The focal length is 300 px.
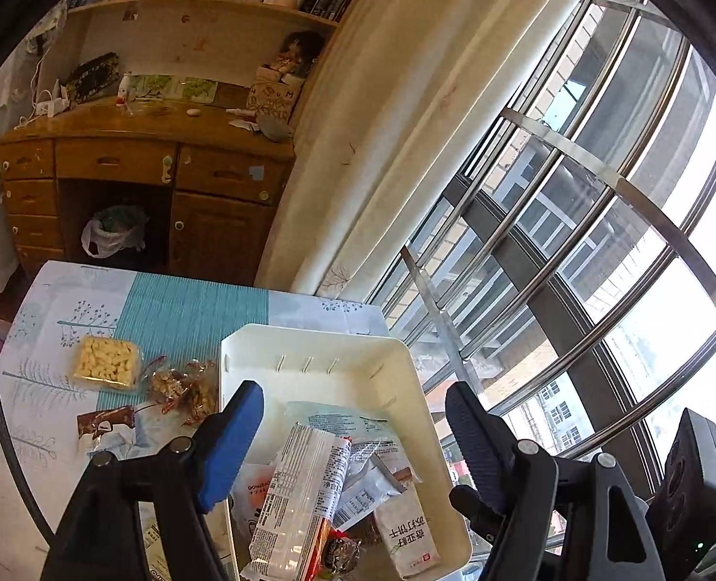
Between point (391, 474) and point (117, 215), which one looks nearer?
point (391, 474)

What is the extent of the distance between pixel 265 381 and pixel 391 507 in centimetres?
22.6

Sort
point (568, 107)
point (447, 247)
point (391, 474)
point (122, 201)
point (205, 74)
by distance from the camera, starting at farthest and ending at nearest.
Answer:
point (122, 201)
point (205, 74)
point (447, 247)
point (568, 107)
point (391, 474)

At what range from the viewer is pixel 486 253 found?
18.69 inches

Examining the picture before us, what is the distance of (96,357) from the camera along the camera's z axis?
0.813 ft

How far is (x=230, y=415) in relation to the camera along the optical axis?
0.09m

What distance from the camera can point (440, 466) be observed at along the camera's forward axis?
0.30 metres

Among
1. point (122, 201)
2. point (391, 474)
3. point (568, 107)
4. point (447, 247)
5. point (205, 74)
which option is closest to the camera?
point (391, 474)

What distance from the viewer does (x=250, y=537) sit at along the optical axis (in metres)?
0.20

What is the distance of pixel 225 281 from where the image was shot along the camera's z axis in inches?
41.66

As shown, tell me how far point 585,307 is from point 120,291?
2.204ft

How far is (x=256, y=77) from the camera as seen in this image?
2.984 feet

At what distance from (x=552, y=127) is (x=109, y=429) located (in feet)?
2.44

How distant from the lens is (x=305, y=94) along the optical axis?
94.3cm

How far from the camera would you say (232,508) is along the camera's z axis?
20.8cm

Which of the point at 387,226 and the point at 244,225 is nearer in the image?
the point at 387,226

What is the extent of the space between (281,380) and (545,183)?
1.630 ft

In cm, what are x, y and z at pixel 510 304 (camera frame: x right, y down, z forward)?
(23.2, 1.8, 41.2)

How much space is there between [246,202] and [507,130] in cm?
75.9

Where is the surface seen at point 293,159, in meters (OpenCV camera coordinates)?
(-0.188, -0.390, 0.815)

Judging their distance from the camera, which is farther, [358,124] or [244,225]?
[244,225]

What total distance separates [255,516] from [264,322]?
28.8cm

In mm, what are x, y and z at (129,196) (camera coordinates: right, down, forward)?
(-1024, -445, 1006)
